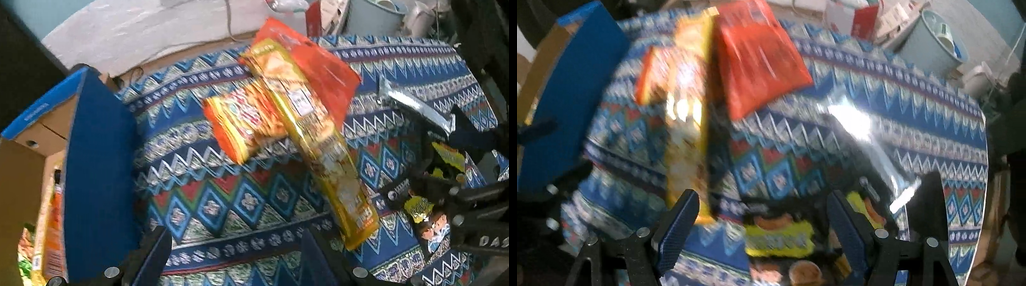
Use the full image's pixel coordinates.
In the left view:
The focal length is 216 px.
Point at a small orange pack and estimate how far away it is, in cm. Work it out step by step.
Position in the image: (244, 125)
Edges: (230, 92), (259, 149)
Span in pixels = √((259 - 230)² + (149 - 92)²) = 64 px
Physical span ≈ 6.6 cm
Distance from the camera = focal length · physical span / span in pixels = 216 · 6.6 / 64 = 22.3 cm
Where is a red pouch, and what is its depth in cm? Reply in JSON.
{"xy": [317, 76], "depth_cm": 21.1}
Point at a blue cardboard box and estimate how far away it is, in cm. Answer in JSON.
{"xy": [96, 181], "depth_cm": 16.9}
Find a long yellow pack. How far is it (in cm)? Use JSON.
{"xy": [321, 146], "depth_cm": 17.9}
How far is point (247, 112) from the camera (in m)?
0.205
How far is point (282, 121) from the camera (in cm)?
19.9
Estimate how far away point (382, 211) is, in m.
0.198
